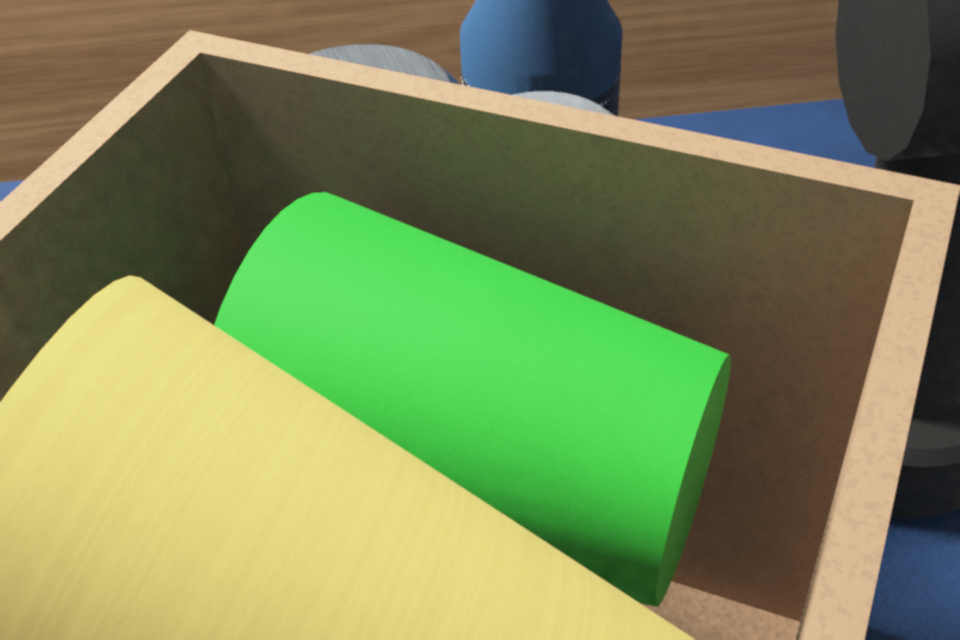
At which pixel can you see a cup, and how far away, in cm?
(493, 381), 24.8 cm

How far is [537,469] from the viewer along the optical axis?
0.803 feet

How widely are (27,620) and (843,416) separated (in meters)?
0.223

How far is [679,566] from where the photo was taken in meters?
0.387

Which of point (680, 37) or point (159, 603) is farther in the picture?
point (680, 37)

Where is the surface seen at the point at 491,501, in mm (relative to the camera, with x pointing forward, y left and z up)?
(249, -2, -37)

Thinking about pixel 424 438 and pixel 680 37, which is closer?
pixel 424 438

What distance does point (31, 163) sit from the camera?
0.920 metres

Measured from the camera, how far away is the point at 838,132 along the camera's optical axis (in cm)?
57.5

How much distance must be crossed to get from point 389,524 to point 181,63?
18.3 cm

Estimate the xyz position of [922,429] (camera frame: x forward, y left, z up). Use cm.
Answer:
(39.6, -14.4, -3.6)

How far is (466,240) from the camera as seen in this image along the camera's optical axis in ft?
1.078

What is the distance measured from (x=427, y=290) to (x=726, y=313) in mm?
90

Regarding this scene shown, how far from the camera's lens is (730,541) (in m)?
0.369

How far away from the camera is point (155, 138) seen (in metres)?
0.312

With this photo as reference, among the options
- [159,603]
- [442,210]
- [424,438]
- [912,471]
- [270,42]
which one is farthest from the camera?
[270,42]

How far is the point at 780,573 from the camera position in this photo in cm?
37.0

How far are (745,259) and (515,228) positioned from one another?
0.060 meters
